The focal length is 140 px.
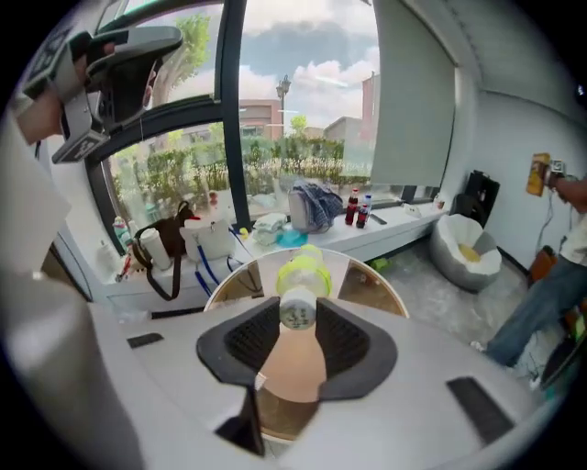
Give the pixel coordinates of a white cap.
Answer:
(298,312)

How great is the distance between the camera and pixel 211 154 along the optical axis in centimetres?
60.3

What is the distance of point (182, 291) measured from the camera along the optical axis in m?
0.540

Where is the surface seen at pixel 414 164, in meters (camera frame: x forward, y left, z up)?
(0.976, -1.068, 0.616)

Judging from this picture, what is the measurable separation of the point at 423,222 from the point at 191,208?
6.437 ft

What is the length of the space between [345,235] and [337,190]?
334mm

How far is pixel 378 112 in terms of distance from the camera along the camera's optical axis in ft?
2.127

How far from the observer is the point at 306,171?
0.792 m

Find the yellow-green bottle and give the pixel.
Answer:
(302,274)

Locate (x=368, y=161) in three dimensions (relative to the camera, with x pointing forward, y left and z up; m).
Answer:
(0.849, -0.491, 0.495)

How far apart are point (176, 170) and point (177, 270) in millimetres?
523

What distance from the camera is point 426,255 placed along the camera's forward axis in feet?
3.860

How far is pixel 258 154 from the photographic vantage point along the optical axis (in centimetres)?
64.9

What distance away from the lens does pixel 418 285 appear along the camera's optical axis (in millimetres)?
878

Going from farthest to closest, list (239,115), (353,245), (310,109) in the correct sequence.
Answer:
(353,245) → (310,109) → (239,115)

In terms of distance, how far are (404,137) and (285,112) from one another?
92.6cm

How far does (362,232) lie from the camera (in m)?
0.836

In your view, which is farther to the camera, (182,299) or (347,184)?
(347,184)

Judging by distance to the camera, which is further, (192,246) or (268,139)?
(268,139)
